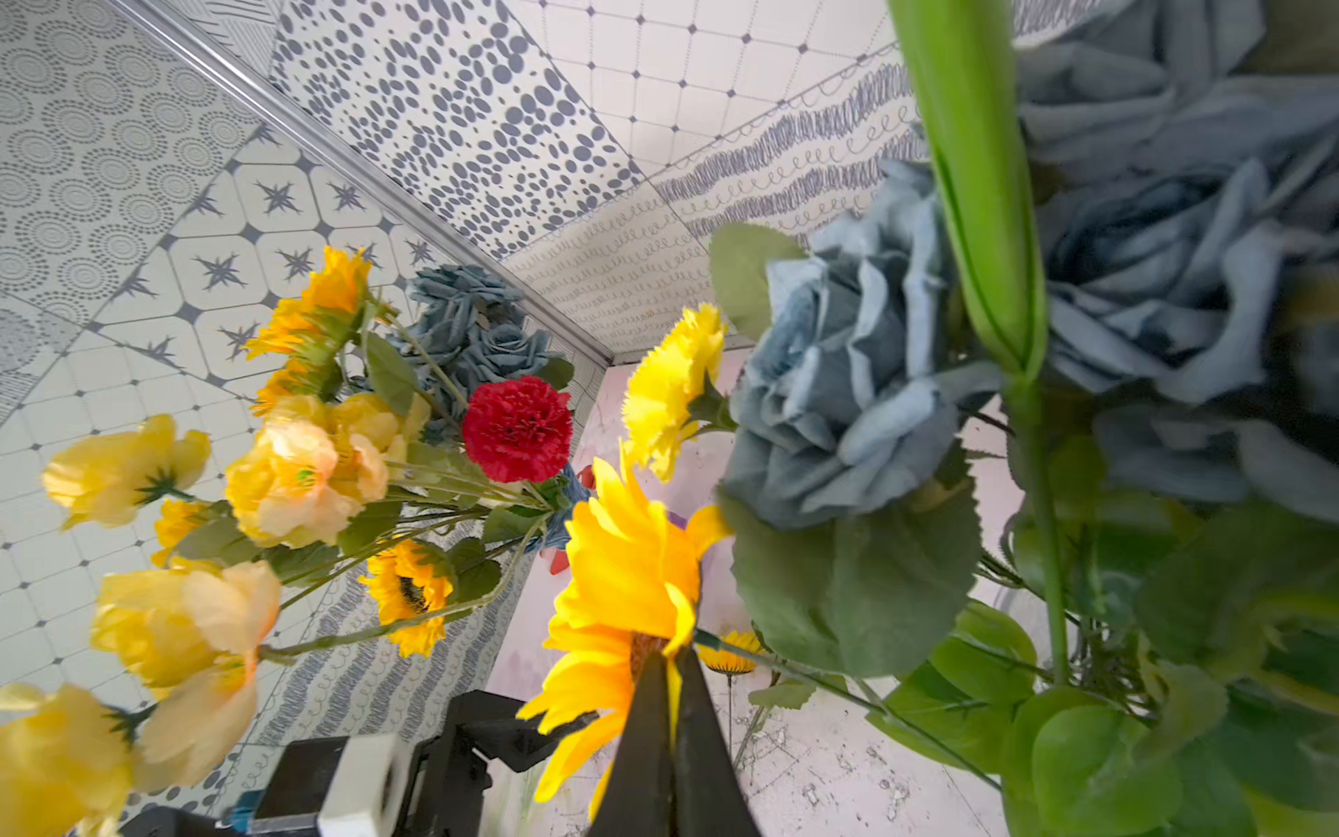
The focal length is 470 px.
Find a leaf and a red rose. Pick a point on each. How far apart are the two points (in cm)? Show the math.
Leaf: at (392, 379), depth ≈ 32.6 cm
Red rose: at (518, 420), depth ≈ 30.2 cm
Gap in the image plane ≈ 9.8 cm
Depth gap = 32.6 − 30.2 = 2.4 cm
Total distance = √(gap in the image plane² + depth gap²) = √(9.8² + 2.4²) = 10.1 cm
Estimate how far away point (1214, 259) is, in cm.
9.2
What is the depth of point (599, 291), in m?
0.759
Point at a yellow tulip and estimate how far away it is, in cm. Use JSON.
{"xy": [109, 475], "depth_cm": 23.6}
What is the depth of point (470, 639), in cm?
77.9
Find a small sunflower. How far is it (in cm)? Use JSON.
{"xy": [402, 582], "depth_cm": 36.6}
